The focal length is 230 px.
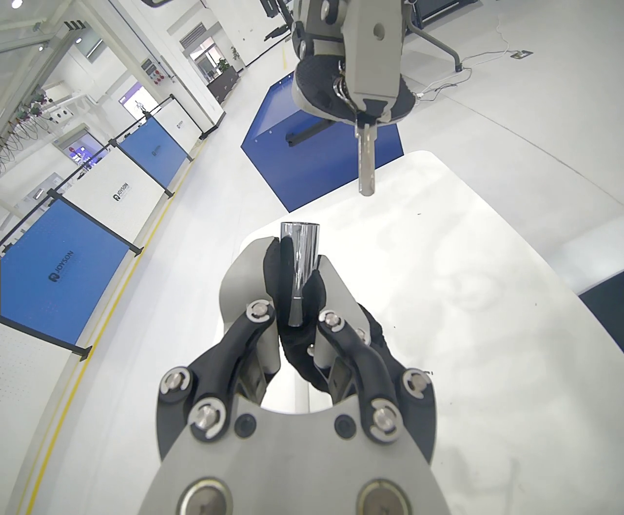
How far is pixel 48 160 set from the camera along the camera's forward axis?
3.518 meters

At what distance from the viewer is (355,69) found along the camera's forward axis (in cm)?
8.9

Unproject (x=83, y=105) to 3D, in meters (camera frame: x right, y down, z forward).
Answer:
(-4.288, -3.109, 4.238)

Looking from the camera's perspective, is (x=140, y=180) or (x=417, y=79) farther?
(x=140, y=180)

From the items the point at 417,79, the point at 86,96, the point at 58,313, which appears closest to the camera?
the point at 417,79

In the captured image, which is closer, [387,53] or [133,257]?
[387,53]

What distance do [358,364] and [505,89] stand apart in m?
2.305

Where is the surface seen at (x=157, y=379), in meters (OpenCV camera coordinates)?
(-0.955, 0.789, 1.527)

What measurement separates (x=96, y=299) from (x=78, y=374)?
907mm

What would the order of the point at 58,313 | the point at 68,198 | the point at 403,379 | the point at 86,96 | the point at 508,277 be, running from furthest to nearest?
the point at 86,96 > the point at 68,198 > the point at 58,313 > the point at 508,277 > the point at 403,379

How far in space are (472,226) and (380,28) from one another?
41.4 centimetres

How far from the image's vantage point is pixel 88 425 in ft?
5.359

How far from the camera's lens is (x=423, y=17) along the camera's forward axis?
2.922 meters

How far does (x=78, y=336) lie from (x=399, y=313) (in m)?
3.453

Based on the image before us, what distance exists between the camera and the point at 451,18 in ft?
8.875

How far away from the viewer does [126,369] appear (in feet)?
5.858

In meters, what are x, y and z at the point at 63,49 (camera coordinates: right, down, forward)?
(-4.183, -3.786, 3.530)

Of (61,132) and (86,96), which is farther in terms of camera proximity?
(86,96)

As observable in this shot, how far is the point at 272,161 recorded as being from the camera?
69.1cm

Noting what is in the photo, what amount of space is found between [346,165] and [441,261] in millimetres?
417

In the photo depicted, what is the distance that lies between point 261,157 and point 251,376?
2.319 feet

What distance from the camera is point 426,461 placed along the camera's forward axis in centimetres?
5.2

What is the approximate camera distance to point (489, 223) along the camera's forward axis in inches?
15.16
